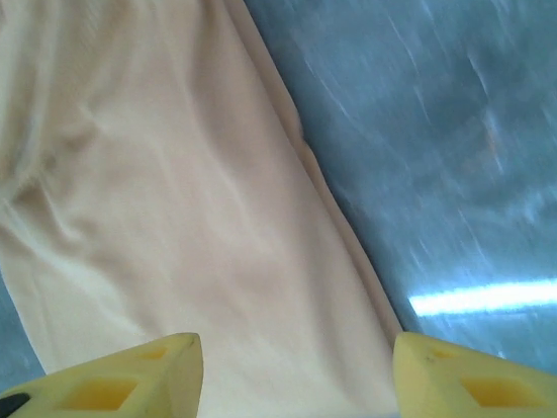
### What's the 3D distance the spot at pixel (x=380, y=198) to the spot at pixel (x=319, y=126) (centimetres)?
Close to 3.4 cm.

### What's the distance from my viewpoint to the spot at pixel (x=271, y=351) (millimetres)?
Depth: 176 mm.

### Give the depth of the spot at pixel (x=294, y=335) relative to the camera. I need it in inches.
That's 6.6 in.

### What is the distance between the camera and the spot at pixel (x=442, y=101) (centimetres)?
Approximately 12.1 cm.

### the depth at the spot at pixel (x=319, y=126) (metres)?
About 0.141 m.

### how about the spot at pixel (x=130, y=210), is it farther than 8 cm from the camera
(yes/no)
Yes.

